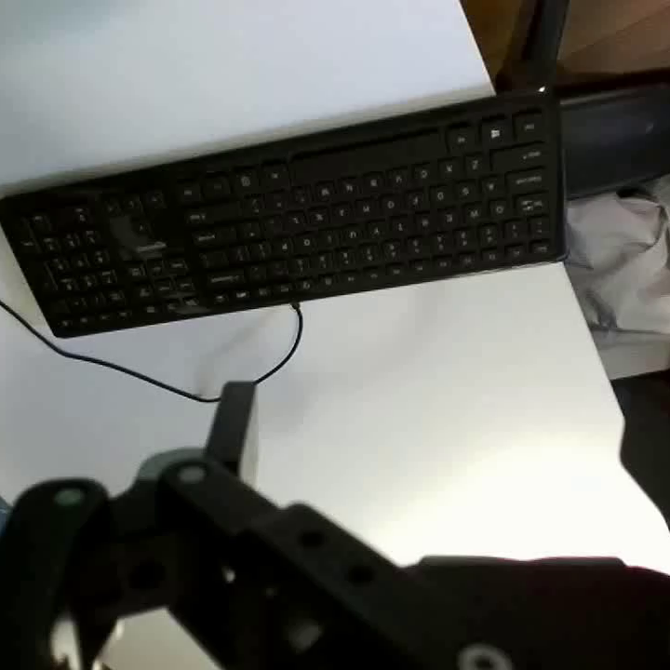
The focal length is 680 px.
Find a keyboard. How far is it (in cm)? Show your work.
Location: (412, 198)
Edge pixels: (18, 260), (561, 172)
Span in pixels = sqrt((561 - 18)**2 + (260 - 172)**2) = 550 px
Actual span ~ 44.6 cm
Depth = focal length * actual span / span in pixels = 680 * 44.6 / 550 = 55.1 cm
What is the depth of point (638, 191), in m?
0.720
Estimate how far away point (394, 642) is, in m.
0.072
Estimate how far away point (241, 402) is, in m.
0.145
